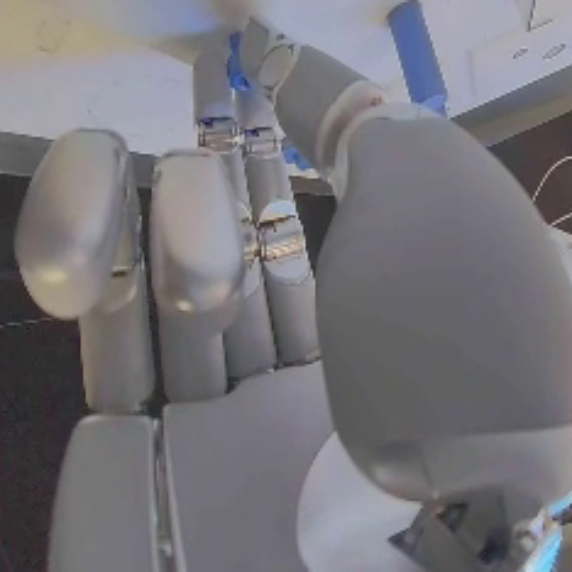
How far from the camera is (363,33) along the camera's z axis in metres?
0.15

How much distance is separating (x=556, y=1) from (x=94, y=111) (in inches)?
10.48

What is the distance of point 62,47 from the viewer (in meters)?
0.11

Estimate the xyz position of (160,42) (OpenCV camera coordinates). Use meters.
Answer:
(-0.061, -0.085, 0.129)

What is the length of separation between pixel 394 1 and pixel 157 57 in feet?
0.40

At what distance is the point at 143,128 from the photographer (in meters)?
0.20

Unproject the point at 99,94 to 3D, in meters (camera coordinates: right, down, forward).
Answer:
(-0.105, -0.076, 0.153)

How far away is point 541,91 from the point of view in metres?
0.33

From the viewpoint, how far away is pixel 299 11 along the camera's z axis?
0.417 ft

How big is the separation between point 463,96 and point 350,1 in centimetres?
20.5

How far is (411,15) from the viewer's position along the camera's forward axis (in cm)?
11.9

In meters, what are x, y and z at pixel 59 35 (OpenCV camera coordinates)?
(-0.100, -0.076, 0.105)

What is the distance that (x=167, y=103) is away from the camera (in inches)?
7.13

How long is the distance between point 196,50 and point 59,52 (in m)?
0.07

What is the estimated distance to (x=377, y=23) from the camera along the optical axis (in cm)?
14.4

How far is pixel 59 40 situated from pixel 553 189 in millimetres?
857

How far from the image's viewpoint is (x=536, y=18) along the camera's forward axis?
0.383 ft

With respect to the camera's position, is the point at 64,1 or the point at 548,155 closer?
the point at 64,1

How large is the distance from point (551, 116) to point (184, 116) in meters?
0.74
